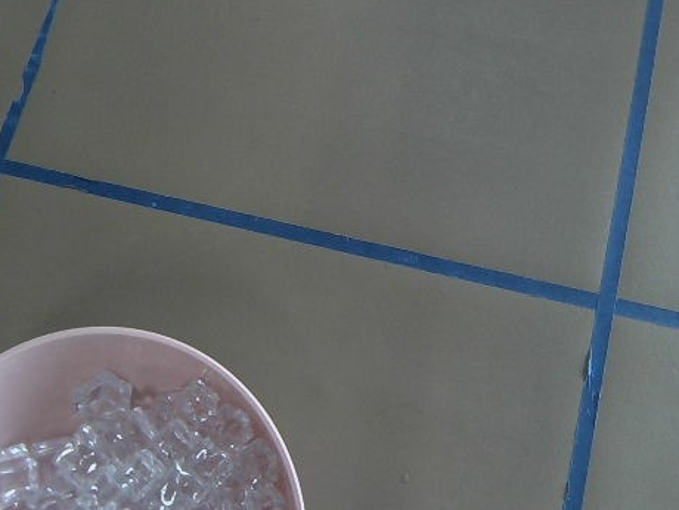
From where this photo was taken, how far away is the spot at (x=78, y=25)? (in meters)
around 0.473 meters
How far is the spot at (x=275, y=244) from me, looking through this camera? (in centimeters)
around 43.2 centimeters
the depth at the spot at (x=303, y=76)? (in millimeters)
around 452 millimeters
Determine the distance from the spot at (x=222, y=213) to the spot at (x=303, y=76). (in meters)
around 0.107 meters
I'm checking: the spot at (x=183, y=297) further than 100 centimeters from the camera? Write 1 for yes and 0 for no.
0
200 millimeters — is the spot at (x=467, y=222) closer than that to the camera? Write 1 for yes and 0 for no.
0
